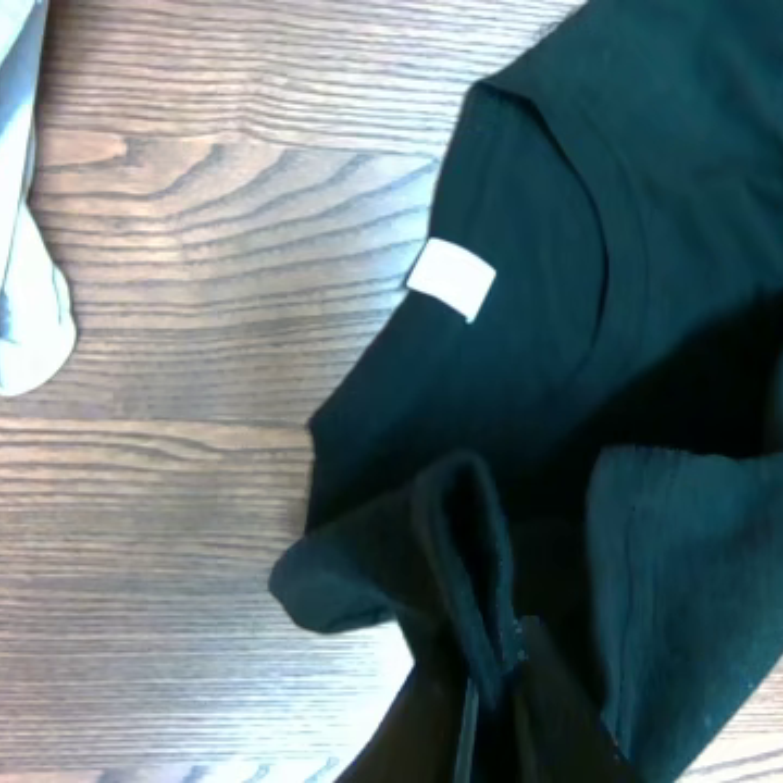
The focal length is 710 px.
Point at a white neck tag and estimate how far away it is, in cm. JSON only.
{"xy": [449, 275], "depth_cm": 31.8}
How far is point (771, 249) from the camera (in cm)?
33.3
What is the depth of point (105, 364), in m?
0.305
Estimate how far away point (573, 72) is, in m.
0.316
